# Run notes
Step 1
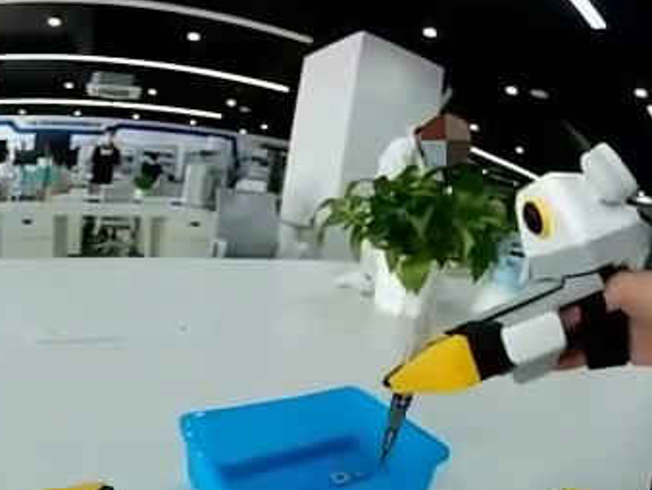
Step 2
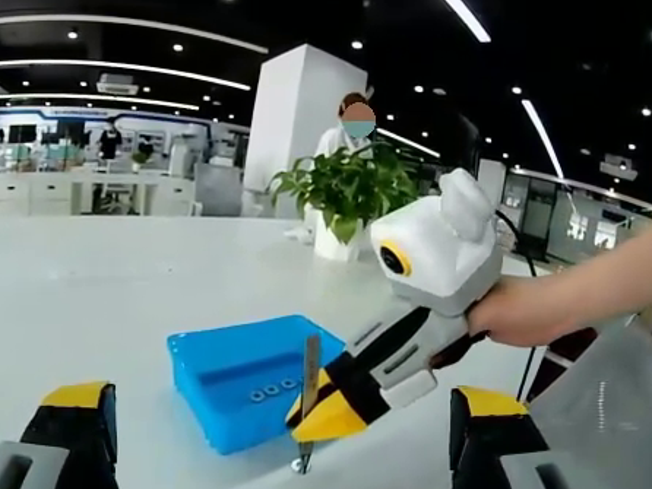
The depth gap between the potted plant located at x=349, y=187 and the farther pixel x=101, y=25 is 1.44 meters.
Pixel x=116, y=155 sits 3.83 meters from the camera.
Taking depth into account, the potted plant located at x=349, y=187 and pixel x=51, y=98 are 5.49 meters apart.
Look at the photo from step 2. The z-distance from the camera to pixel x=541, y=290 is 0.17 meters.
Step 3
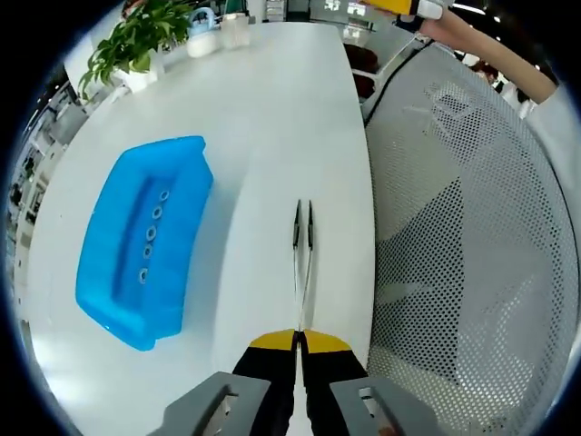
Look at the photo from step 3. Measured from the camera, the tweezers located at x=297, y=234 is 0.16 meters away.
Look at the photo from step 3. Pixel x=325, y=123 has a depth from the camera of 0.21 meters.
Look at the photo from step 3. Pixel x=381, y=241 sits 0.17 meters from the camera.
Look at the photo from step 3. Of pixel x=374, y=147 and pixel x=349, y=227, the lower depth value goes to pixel x=349, y=227.
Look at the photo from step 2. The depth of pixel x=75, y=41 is 2.31 meters.
